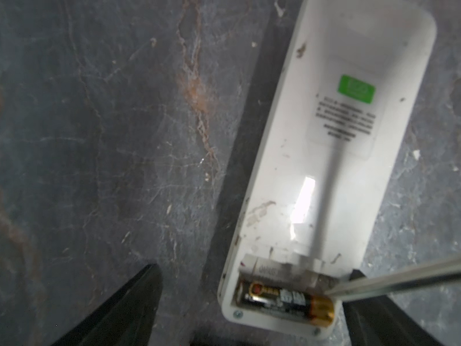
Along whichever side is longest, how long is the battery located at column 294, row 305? around 4.3 centimetres
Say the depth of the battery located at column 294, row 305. around 8.1 centimetres
